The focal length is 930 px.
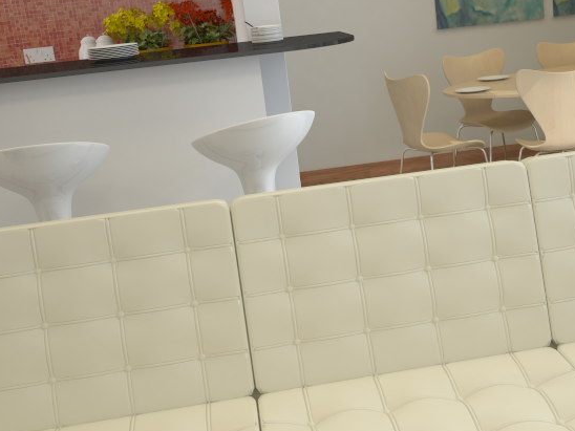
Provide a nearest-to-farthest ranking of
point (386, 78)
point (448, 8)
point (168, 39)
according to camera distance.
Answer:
1. point (386, 78)
2. point (168, 39)
3. point (448, 8)

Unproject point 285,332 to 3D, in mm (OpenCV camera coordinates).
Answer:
(-3, 297, 2360)

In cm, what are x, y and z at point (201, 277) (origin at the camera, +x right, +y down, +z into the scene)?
(-21, 15, 235)

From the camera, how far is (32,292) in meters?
2.34

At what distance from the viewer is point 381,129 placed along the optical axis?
274 inches

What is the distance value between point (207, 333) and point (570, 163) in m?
1.05

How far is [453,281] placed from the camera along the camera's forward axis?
7.81ft

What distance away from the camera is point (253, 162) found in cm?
330

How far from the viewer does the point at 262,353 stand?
7.71ft

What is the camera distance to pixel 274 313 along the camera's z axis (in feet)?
7.73

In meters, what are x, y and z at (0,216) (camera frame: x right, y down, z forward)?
(-1.11, 0.00, 3.75)

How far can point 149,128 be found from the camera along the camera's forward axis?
372 centimetres

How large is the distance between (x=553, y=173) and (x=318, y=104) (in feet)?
14.9

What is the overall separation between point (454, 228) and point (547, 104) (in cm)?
267

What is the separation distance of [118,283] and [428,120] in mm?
4931

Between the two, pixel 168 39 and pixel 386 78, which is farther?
pixel 168 39

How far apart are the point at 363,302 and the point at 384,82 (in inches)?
185

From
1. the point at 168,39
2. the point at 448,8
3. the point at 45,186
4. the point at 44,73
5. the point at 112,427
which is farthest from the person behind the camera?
the point at 448,8

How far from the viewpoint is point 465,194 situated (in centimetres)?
240

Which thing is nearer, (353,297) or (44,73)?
(353,297)

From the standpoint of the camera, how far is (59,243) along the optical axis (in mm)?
2344

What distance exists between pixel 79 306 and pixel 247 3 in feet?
7.45
